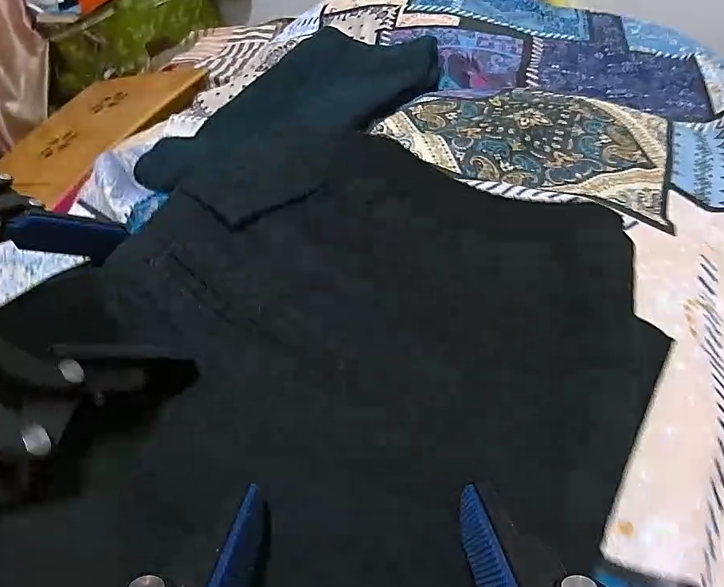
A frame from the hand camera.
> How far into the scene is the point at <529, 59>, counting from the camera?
The depth is 53.7 cm.
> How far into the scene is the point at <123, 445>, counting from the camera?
The depth is 13.8 cm.
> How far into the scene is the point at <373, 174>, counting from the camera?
The depth is 21.7 cm.
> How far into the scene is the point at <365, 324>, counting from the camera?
The depth is 16.7 cm.
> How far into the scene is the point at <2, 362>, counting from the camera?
The depth is 10.5 cm.
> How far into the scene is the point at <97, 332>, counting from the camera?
The depth is 16.8 cm.
